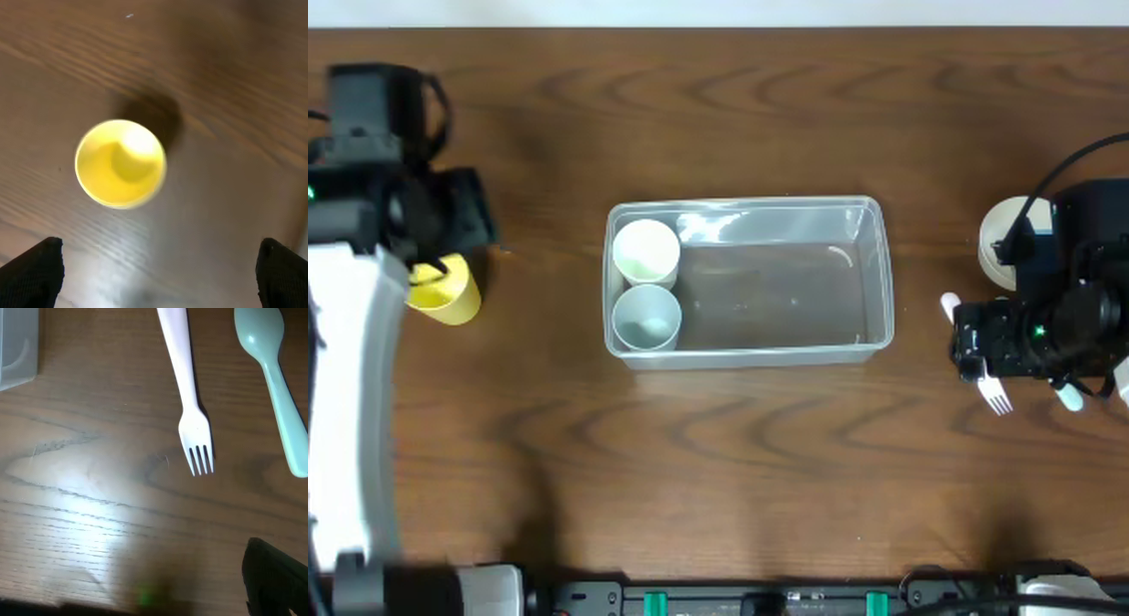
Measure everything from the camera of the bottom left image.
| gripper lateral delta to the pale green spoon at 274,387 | 13.0 centimeters to the right |
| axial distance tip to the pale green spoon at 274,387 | 16.5 centimeters |
